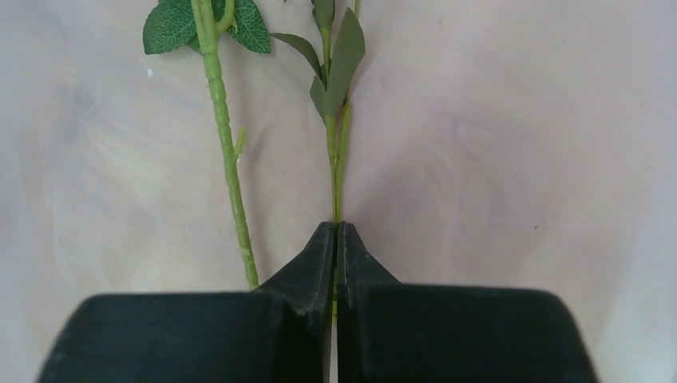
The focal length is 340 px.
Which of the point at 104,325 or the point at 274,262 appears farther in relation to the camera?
the point at 274,262

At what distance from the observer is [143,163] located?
154 mm

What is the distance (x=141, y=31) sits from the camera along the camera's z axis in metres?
0.155

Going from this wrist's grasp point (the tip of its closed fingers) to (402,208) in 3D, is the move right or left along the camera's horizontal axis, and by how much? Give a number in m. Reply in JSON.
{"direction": "right", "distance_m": 0.036}

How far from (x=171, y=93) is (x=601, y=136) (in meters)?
0.192

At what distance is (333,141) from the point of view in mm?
149

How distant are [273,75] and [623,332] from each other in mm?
190

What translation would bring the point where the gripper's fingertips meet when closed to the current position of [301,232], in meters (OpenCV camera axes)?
(-0.009, 0.001, 0.003)

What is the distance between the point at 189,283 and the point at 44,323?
70mm

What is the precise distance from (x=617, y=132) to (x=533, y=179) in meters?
0.042

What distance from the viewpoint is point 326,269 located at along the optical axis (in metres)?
0.093

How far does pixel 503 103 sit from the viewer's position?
0.149m

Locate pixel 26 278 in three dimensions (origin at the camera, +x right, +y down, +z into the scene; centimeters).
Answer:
(-14.2, 4.1, 15.6)

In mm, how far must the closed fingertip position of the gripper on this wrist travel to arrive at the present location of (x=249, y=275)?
37

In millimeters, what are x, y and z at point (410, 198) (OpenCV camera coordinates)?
(33, 4, 151)

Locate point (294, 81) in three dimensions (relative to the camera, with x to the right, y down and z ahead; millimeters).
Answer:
(-18, -48, 152)

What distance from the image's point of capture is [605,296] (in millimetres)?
147

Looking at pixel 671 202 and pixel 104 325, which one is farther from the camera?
pixel 671 202

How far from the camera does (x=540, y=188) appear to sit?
14.9cm

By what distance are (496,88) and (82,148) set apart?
18.8 centimetres

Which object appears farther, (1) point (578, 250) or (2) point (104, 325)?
(1) point (578, 250)

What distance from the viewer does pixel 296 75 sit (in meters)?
0.152

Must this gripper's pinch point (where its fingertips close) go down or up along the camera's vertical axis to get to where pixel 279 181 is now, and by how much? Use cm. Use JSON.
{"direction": "up", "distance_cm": 2.1}

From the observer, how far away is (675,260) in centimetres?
14.6

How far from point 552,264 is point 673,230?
5.3 centimetres
